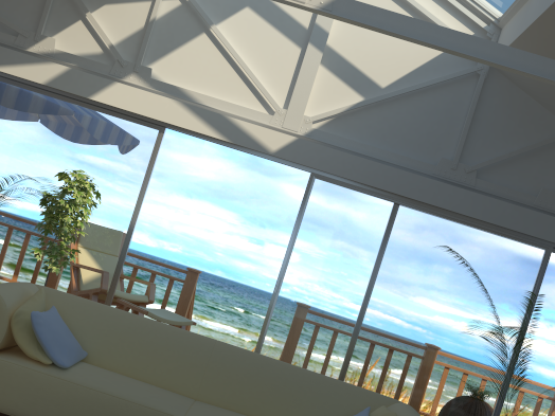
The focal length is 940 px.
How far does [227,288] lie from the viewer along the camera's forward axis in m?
14.3

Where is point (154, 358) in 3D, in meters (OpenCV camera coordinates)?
(-0.70, 0.85, 5.26)

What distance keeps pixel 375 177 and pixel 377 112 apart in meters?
0.55

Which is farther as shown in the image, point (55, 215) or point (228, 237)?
point (228, 237)

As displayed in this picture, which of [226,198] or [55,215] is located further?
[226,198]

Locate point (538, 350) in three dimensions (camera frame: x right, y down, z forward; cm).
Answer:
(214, 118, 775)

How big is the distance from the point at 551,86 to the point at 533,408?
2.60 metres

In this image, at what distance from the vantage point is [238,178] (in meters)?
14.4

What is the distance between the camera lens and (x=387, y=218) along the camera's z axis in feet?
25.5

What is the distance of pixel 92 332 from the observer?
5284 mm

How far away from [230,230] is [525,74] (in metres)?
10.7

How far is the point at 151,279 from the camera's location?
9797 millimetres

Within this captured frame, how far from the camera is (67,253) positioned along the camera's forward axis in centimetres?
722

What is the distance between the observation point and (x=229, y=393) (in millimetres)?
5230

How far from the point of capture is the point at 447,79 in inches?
307

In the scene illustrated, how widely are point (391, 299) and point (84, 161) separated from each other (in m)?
2.81

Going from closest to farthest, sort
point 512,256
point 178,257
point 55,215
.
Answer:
1. point 55,215
2. point 512,256
3. point 178,257

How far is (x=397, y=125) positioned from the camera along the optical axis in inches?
309

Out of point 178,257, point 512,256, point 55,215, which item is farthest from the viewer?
point 178,257

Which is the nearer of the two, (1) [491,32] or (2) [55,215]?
(2) [55,215]

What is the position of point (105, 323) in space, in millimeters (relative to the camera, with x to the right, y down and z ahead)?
(-987, 661, 5326)

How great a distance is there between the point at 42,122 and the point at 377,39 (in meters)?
2.88

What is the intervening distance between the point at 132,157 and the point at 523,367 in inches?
140
